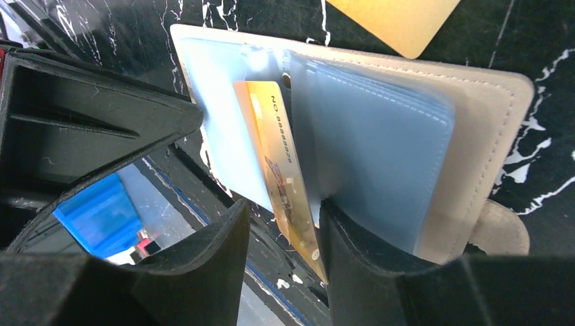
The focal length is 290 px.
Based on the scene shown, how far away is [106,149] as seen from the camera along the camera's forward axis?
14.5cm

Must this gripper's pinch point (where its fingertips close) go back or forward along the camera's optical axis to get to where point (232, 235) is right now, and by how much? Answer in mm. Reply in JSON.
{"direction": "back", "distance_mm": 51}

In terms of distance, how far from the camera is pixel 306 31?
0.348ft

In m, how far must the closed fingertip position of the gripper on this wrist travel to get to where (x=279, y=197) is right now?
0.009

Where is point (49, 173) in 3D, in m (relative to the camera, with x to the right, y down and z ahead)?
(-0.114, 0.004, 0.139)

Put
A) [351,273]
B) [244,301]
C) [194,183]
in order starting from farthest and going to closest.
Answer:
[244,301] > [194,183] > [351,273]

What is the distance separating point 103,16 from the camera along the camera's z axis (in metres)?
0.212

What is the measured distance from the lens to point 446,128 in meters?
0.083

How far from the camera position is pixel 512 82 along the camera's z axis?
0.237 ft

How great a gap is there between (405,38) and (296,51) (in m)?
0.044

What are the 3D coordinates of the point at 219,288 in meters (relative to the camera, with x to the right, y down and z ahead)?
(-0.018, 0.033, 0.078)

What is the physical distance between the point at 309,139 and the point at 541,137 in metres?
0.075

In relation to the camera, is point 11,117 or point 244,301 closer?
point 11,117

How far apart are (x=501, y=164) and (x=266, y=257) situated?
22.2cm

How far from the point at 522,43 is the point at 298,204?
95 millimetres

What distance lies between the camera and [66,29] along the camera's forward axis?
11.21 inches

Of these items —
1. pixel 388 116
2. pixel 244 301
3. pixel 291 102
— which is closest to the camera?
pixel 388 116

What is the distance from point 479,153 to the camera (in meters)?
0.085

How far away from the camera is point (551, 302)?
0.030m

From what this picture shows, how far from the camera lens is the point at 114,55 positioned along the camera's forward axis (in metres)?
0.238

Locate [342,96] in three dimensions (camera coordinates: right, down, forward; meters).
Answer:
(0.019, -0.024, 0.102)

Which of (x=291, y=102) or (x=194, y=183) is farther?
(x=194, y=183)

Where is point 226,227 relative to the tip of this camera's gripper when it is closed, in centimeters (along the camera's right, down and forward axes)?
(-1.9, 0.2, -4.8)

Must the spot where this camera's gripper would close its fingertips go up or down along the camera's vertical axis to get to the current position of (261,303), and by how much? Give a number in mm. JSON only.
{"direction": "down", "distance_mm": 146}

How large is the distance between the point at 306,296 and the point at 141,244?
646 millimetres

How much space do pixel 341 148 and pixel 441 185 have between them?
37 mm

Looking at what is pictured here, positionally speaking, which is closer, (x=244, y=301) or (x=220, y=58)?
(x=220, y=58)
